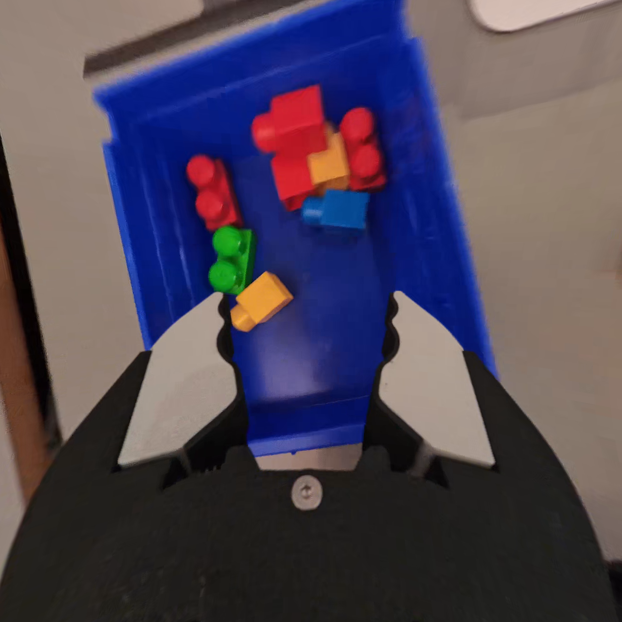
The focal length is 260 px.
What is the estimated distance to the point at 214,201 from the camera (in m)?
0.234

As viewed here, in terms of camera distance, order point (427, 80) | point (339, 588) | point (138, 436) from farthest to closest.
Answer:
point (427, 80) → point (138, 436) → point (339, 588)

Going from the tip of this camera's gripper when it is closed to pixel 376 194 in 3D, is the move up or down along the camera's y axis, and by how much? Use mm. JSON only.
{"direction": "up", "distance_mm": 103}

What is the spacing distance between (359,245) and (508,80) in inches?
7.74

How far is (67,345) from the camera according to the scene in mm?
302

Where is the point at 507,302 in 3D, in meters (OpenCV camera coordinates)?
(0.183, -0.008, 0.243)

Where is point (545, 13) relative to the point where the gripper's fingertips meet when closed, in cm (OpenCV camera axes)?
(20.6, -25.1, 8.5)

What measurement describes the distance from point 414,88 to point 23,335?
0.466 metres

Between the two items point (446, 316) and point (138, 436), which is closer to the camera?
point (138, 436)

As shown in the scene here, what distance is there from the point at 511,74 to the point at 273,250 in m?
0.269

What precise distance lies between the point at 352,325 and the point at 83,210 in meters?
0.326

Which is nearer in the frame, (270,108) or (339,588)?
(339,588)

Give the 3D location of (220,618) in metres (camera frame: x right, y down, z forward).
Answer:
(-0.013, 0.043, 0.036)

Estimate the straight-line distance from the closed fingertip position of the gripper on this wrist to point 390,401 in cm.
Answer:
8.3

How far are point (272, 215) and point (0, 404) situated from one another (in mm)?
359

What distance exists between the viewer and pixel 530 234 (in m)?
0.239

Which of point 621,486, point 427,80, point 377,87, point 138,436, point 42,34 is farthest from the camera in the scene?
point 42,34

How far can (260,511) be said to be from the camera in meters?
0.046

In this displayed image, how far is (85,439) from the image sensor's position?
0.062 m

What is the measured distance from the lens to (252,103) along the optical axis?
0.207 m

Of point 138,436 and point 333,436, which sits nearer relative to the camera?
point 138,436

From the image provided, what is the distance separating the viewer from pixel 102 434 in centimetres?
6.3

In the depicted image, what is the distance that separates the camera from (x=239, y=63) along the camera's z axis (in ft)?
0.584

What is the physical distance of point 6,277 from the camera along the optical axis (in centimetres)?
30.8

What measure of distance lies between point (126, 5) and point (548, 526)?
0.500 metres

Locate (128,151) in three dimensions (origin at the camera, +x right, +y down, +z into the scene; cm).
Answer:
(-13.6, -11.9, 19.5)

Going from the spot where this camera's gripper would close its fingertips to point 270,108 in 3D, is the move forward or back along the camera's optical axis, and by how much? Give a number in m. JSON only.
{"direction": "forward", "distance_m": 0.072}
